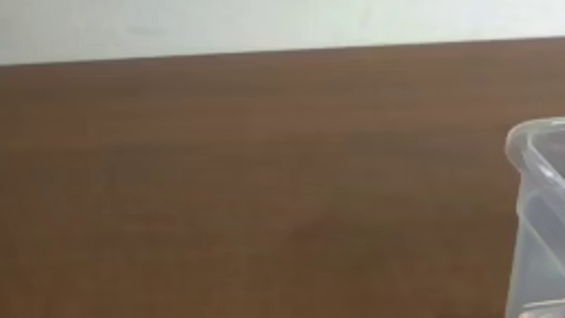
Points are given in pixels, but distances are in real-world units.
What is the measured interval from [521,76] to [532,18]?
8.6 cm

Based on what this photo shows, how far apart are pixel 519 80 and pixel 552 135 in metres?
0.292

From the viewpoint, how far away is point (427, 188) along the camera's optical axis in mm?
443

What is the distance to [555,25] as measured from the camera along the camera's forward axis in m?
0.648

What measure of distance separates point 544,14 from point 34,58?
1.457 ft

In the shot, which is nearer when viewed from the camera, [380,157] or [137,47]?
[380,157]

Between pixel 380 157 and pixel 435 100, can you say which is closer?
pixel 380 157

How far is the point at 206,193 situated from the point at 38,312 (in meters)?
0.131

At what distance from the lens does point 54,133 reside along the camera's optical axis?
19.71 inches

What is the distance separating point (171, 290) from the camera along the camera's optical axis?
362 millimetres

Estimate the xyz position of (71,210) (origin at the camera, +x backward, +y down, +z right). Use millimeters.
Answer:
(-420, 31, -127)

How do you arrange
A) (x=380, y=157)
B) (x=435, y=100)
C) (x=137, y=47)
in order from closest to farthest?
(x=380, y=157) → (x=435, y=100) → (x=137, y=47)

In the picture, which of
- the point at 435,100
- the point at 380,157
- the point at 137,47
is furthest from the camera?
the point at 137,47

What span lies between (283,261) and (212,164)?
10.8 cm

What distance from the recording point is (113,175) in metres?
0.455

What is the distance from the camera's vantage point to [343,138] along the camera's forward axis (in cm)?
49.7

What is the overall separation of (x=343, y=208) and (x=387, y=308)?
0.279ft

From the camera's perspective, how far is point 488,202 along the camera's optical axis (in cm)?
43.2

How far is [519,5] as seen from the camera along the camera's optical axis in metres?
0.634

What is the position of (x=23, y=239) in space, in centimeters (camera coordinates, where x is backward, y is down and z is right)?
(-39.6, 4.6, -14.8)

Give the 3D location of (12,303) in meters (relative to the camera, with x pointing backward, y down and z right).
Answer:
(-0.349, 0.073, -0.136)

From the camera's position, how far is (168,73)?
588 millimetres

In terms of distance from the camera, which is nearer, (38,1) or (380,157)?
(380,157)
